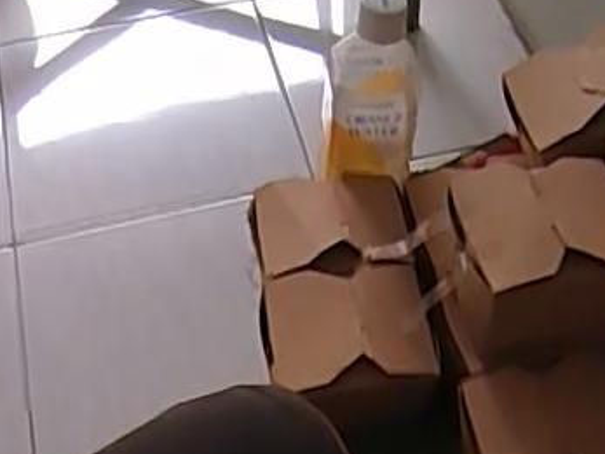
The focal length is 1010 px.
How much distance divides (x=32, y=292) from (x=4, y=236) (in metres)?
0.090

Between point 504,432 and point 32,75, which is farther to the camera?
point 32,75

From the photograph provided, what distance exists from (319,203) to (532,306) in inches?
7.44

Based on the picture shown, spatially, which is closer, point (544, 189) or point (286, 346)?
point (544, 189)

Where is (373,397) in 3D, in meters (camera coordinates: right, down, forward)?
(0.043, 0.102, 0.604)

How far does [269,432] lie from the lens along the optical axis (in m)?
0.522

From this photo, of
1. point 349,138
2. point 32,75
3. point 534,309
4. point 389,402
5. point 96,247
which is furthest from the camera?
point 32,75

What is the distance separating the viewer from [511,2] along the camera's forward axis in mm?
1603

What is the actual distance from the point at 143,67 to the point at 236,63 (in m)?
0.171

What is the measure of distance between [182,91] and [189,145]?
10.6cm

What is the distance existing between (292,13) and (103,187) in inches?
22.74

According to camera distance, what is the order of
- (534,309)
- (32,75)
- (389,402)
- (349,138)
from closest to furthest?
1. (534,309)
2. (389,402)
3. (349,138)
4. (32,75)

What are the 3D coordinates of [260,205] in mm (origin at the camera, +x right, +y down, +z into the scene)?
(-28, -15, 691)

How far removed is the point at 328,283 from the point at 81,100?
1.427 metres

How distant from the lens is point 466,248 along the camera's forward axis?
554mm

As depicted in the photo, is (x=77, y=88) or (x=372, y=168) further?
(x=77, y=88)

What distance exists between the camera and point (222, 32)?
1753 mm

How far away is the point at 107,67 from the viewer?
1829mm

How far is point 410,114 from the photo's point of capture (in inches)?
26.37

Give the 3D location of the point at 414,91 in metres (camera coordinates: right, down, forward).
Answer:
(0.075, -0.091, 0.682)

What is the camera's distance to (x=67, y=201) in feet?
6.580

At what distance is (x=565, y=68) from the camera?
2.074 feet

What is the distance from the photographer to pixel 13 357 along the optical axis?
1.275 m
